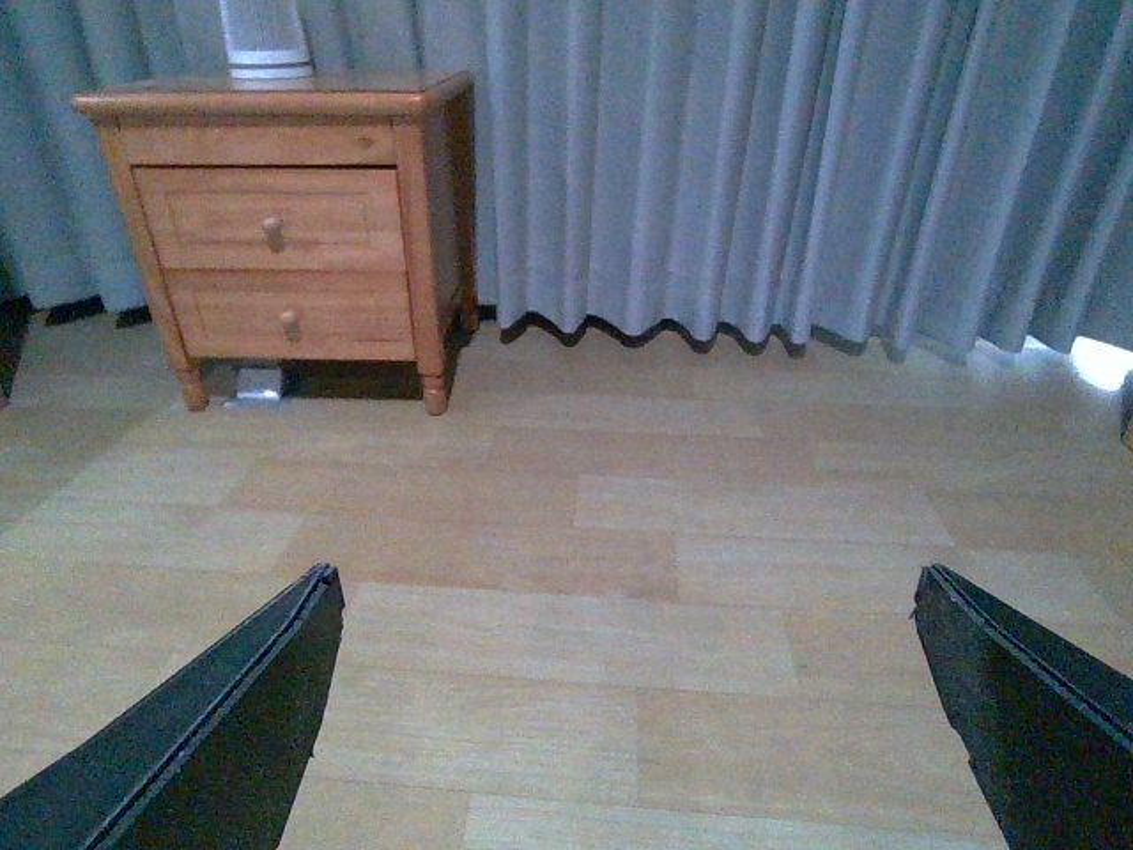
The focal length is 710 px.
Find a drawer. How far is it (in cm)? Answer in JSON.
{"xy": [347, 231], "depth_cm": 98.0}
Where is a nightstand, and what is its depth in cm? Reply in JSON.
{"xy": [296, 211], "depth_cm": 96.7}
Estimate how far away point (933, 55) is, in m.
1.033
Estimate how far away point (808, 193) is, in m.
1.183
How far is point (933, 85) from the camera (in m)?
1.066
